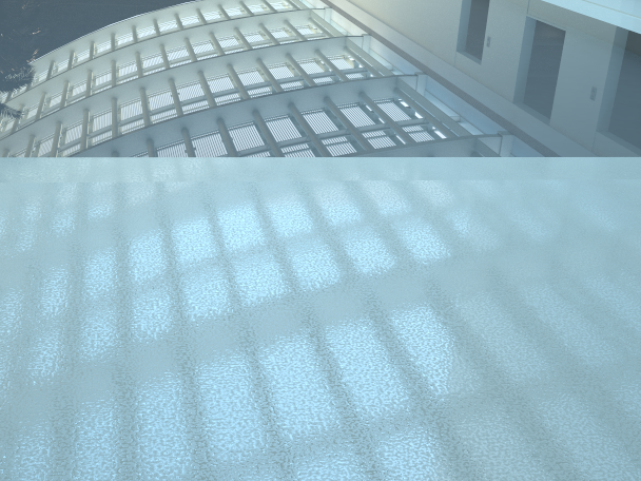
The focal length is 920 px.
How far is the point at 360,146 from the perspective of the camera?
18.9 feet

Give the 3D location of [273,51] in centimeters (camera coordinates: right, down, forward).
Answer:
(-43, -169, 860)

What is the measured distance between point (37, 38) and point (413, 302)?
610 centimetres

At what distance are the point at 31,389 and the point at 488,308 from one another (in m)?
1.71

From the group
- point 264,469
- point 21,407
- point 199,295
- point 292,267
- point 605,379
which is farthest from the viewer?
point 292,267

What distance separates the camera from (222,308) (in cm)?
338

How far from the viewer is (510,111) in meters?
6.89

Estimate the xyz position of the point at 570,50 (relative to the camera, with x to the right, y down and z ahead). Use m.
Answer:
(2.52, -1.89, 9.61)

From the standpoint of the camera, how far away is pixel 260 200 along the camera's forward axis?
454 centimetres

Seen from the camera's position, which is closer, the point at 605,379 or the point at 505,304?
the point at 605,379

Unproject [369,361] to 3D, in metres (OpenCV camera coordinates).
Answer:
(0.16, 0.41, 3.06)

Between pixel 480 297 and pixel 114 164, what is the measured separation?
238cm

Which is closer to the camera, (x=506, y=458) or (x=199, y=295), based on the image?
(x=506, y=458)

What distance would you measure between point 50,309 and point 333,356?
1.05m

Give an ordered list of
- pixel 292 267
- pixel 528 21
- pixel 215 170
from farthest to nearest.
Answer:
pixel 528 21
pixel 215 170
pixel 292 267

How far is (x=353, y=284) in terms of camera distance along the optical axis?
12.0 feet

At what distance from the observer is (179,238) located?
4005 millimetres

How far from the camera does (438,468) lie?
8.19 ft

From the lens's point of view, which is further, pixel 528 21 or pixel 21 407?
pixel 528 21

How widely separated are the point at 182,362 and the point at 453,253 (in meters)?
1.51

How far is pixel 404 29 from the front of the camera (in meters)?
10.3

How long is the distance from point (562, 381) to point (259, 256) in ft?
4.64

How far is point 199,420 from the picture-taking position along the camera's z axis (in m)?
2.65
